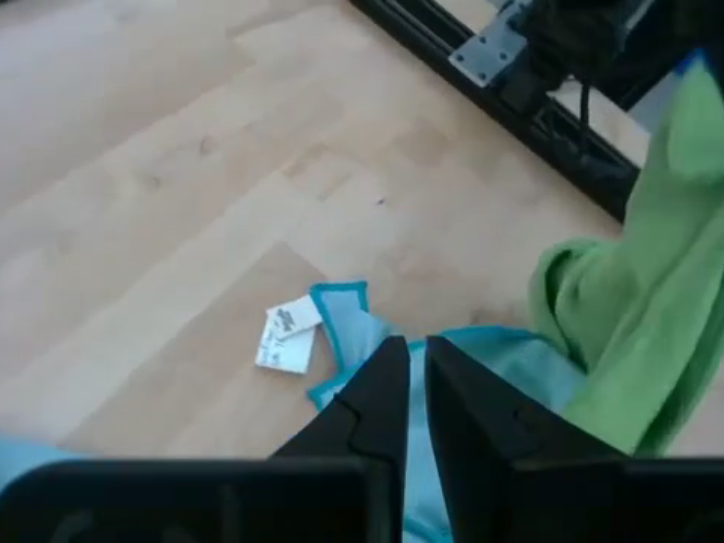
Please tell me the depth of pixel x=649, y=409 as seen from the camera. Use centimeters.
20 centimeters
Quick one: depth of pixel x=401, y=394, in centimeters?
8 centimeters
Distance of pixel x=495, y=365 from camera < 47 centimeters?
yes
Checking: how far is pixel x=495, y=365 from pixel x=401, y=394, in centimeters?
30 centimeters
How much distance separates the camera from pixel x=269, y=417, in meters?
0.32 meters
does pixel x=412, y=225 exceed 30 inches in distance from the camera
no
